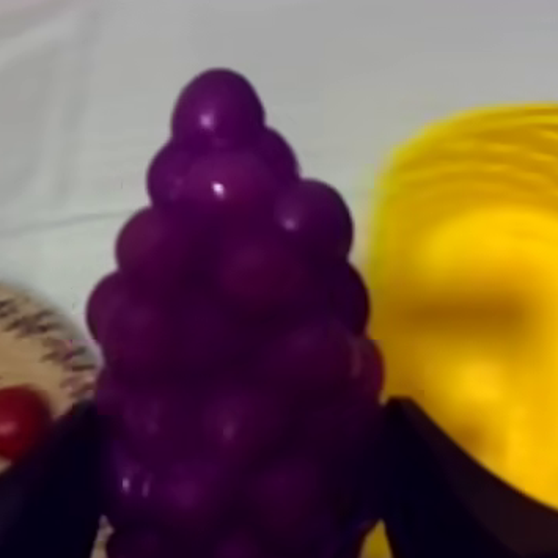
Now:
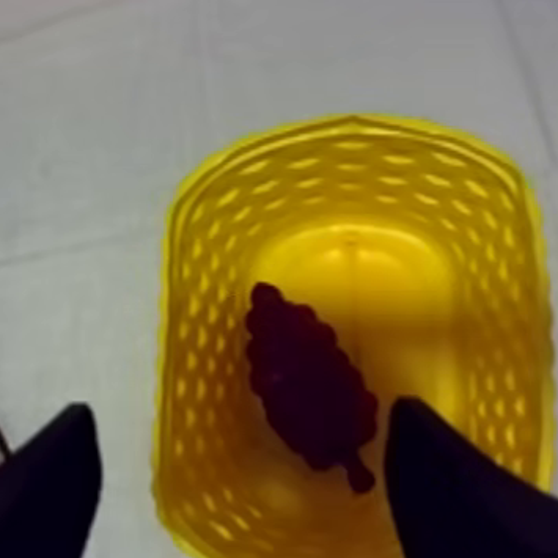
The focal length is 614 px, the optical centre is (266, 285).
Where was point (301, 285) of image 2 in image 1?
[468, 269]
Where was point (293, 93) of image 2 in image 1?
[462, 72]
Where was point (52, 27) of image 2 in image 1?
out of view
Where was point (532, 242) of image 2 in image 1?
out of view
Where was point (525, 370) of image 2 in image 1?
out of view
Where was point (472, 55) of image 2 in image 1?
out of view
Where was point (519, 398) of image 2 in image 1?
out of view
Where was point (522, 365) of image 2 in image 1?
out of view
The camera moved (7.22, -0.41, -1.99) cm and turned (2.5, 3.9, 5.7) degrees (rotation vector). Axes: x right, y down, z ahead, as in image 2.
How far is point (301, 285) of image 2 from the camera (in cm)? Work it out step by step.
Same point in image 1: (468, 269)
Lens distortion: too large to triangulate
Depth: about 37.6 cm
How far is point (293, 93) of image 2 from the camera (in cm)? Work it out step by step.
Same point in image 1: (462, 72)
Lens distortion: too large to triangulate
Depth: about 41.1 cm
